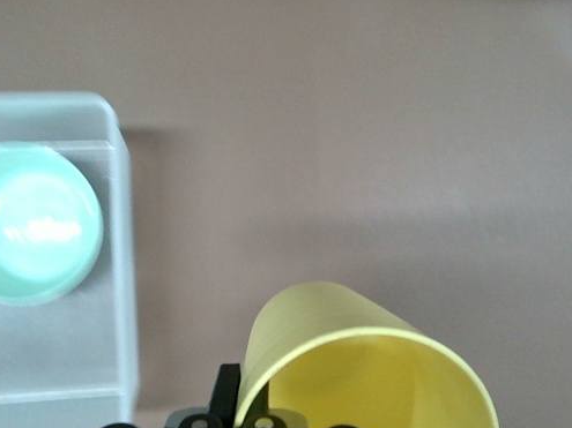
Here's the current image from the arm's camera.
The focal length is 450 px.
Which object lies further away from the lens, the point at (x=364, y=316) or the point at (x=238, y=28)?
the point at (x=238, y=28)

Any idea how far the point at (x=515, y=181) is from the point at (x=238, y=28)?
294mm

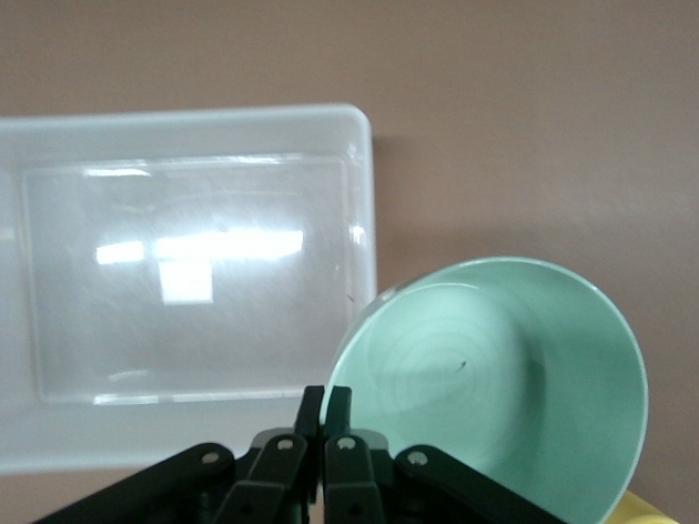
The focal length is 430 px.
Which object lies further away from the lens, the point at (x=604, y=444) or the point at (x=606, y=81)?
the point at (x=606, y=81)

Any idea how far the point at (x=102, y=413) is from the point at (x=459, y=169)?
376mm

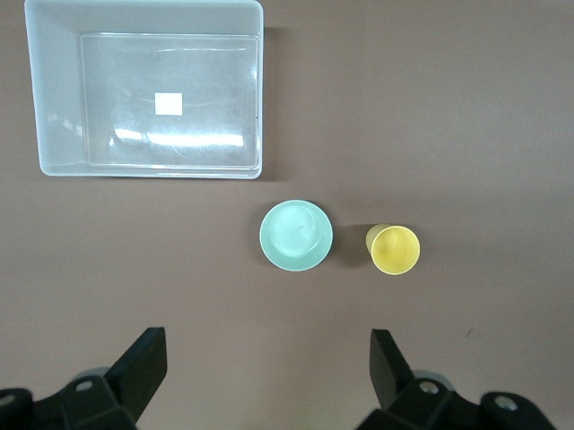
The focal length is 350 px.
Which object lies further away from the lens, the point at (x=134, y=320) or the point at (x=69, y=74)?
the point at (x=134, y=320)

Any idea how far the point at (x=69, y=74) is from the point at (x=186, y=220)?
290mm

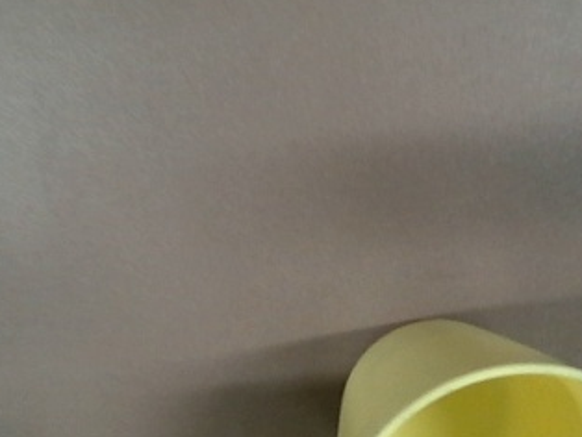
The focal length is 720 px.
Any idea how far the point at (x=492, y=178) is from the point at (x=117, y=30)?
111mm

